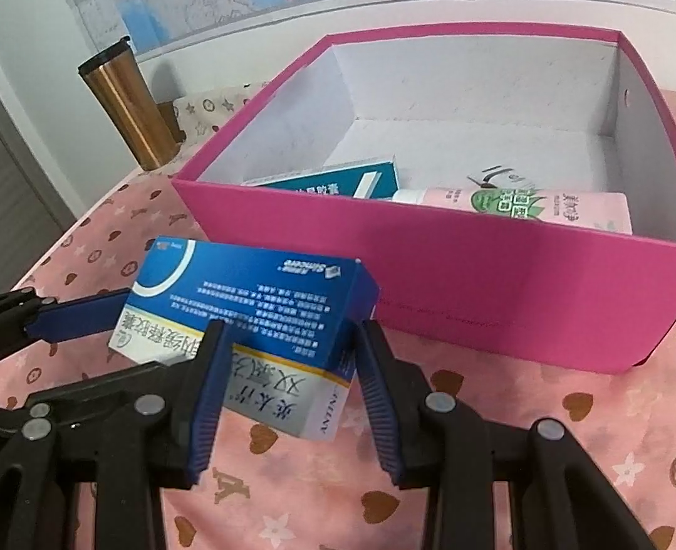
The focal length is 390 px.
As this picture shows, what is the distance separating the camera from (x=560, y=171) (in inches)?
10.92

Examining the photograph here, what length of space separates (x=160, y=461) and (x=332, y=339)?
6.4cm

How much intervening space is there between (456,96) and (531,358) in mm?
260

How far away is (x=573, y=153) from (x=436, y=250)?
22.7cm

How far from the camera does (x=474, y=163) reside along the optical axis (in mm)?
314

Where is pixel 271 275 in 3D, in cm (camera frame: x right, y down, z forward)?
(-2.3, 0.0, 13.5)

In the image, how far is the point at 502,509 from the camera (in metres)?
0.15

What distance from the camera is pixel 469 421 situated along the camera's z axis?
0.249 ft

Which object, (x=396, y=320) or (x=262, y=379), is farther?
(x=396, y=320)

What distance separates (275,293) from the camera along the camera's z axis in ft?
0.43

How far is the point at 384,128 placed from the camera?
388 millimetres

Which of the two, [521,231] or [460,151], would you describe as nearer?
[521,231]

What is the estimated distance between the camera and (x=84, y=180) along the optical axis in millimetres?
1089

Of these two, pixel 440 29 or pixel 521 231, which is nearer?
pixel 521 231

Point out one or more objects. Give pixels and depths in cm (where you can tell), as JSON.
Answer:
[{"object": "copper tumbler", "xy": [128, 116], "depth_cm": 44.7}, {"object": "pale pink tube", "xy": [525, 211]}, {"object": "teal carton", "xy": [344, 182], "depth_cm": 25.1}]

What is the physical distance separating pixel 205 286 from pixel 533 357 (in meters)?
0.18

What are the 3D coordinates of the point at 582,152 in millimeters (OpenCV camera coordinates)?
(223, -100, 283)

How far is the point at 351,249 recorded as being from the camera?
192 mm
